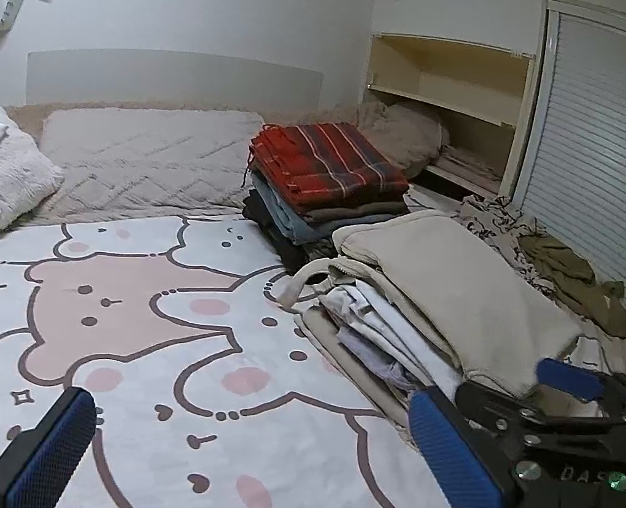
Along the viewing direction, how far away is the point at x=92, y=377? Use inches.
14.8 in.
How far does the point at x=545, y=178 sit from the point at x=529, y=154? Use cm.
9.5 cm.
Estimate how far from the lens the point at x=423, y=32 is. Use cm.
131.2 cm.
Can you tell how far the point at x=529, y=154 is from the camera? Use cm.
108.5 cm.
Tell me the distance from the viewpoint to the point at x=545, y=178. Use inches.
41.6 in.
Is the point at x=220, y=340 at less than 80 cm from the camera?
Yes.
